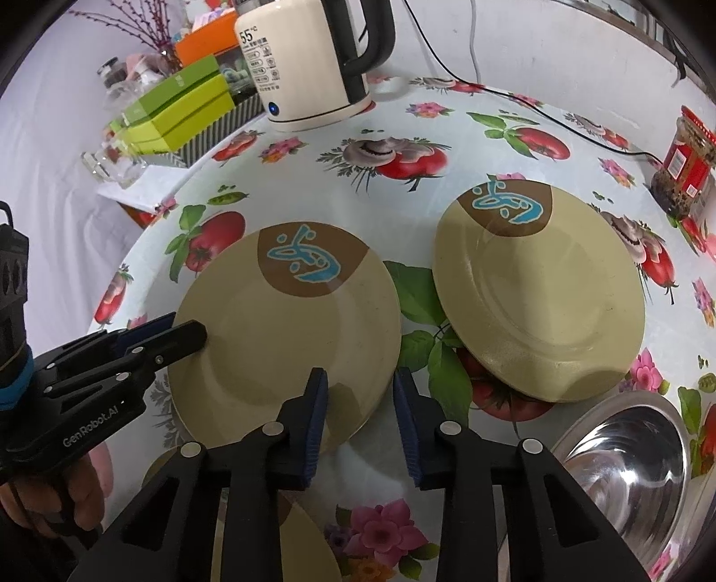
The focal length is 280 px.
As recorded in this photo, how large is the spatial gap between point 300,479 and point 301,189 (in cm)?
21.7

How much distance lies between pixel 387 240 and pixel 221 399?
0.142 m

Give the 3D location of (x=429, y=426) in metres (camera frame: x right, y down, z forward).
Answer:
(0.023, 0.038, 0.079)

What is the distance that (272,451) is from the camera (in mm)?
68

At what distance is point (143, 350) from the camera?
108mm

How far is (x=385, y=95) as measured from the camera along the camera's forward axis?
0.303 meters

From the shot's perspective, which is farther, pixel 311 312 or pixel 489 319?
pixel 311 312

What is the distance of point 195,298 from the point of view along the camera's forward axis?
0.165 m

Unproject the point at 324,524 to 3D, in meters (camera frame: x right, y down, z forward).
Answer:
(-0.017, 0.111, 0.106)

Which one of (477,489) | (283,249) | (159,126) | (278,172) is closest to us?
(477,489)

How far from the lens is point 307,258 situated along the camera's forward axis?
16.5 cm

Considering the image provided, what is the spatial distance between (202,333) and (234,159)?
0.244 m

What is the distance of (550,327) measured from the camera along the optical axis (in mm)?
127

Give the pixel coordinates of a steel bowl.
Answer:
(627,456)

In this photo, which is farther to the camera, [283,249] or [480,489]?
[283,249]

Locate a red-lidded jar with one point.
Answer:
[685, 162]

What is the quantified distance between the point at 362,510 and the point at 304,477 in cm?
7.2

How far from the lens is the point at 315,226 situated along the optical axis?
0.168 metres

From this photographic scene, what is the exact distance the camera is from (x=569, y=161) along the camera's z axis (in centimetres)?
19.1
